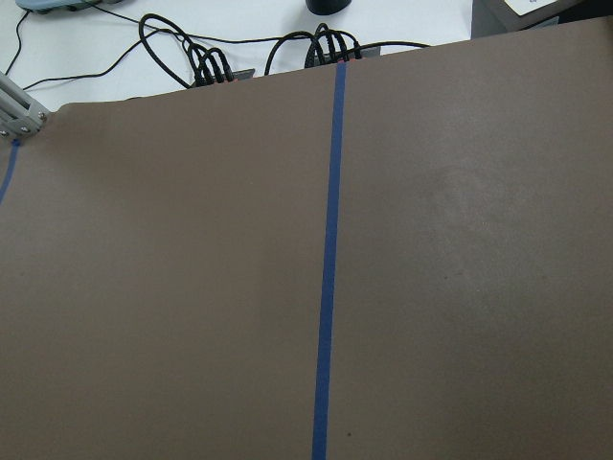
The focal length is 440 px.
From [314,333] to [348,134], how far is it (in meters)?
0.185

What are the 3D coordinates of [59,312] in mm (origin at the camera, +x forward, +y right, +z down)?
(418, -234, 80)

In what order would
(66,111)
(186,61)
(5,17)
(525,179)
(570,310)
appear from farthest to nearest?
(5,17) > (186,61) > (66,111) > (525,179) > (570,310)

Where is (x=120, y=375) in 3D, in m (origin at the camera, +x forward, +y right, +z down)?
(0.373, -0.158, 0.124)

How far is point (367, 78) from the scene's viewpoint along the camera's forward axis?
0.431 meters

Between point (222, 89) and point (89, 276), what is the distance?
23.7 centimetres

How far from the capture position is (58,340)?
15.95 inches

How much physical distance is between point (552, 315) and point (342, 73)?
0.290m

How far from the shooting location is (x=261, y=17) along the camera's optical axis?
26.71 inches

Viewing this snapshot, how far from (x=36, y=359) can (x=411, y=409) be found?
1.096 ft

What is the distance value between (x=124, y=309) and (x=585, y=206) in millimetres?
387

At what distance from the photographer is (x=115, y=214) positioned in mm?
451

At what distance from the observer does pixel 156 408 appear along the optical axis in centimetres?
35.1

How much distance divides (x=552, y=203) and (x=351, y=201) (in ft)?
0.505

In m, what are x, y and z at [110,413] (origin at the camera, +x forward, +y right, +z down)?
(0.361, -0.161, 0.151)

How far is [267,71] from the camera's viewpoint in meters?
0.550

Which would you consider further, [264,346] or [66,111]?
[66,111]

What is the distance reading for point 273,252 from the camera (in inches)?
14.99

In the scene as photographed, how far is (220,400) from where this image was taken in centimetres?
34.0

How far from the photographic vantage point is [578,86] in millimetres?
364

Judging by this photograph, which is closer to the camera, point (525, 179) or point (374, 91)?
point (525, 179)

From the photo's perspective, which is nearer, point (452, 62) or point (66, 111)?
point (452, 62)

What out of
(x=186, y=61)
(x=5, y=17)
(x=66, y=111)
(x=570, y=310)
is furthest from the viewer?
(x=5, y=17)
